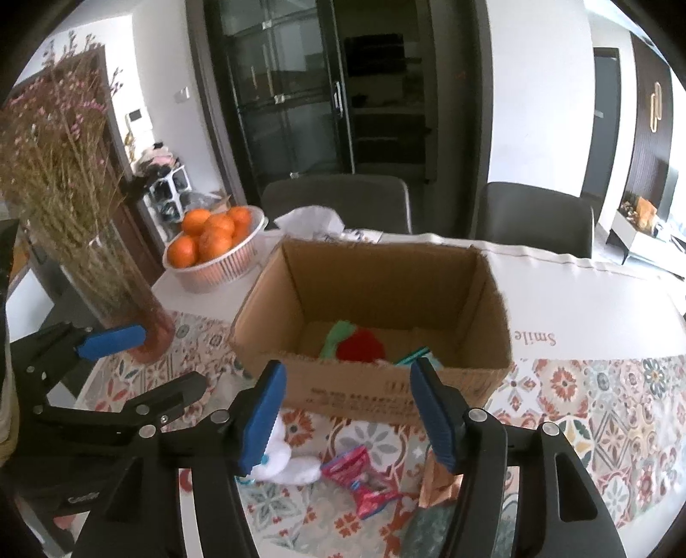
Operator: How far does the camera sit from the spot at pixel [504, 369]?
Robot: 15.9 centimeters
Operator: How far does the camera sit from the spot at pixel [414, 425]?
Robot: 27.5 centimeters
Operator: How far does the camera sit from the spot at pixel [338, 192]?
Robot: 57.6 centimeters
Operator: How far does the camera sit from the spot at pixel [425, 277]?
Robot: 29.8 centimeters
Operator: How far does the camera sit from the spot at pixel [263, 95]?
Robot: 114.1 centimeters
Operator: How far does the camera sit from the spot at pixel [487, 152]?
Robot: 101.6 centimeters
